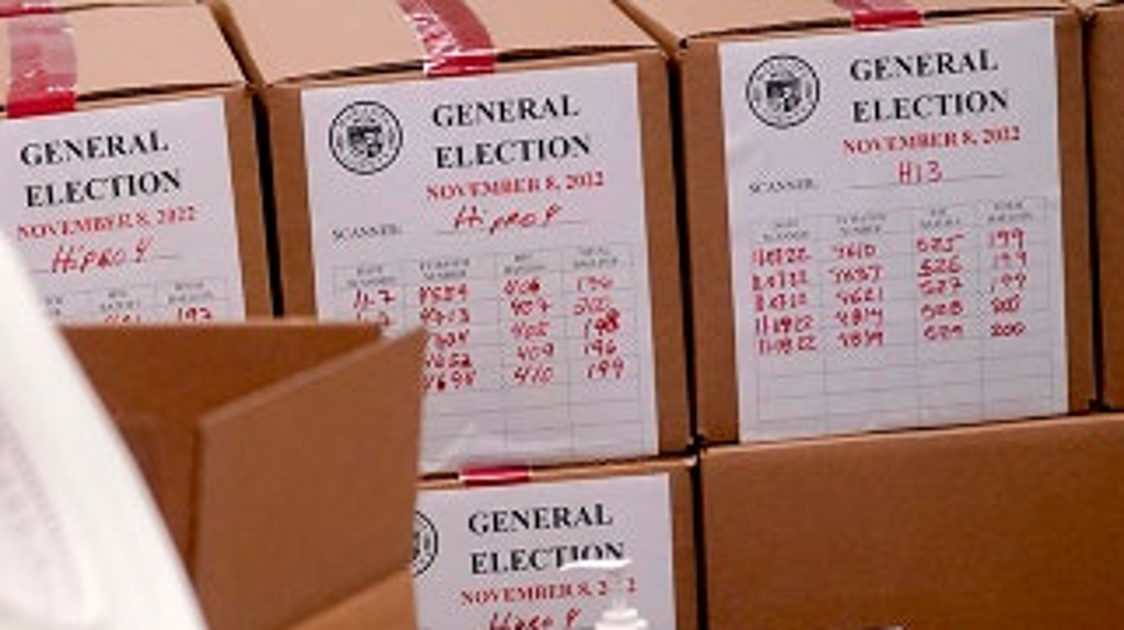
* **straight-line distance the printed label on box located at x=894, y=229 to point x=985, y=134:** 0.08 m.
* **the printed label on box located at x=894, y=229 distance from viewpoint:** 2.83 m.
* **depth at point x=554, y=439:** 2.85 m.
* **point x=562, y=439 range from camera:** 2.85 m.
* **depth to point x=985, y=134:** 2.81 m.
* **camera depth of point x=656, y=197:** 2.81 m.
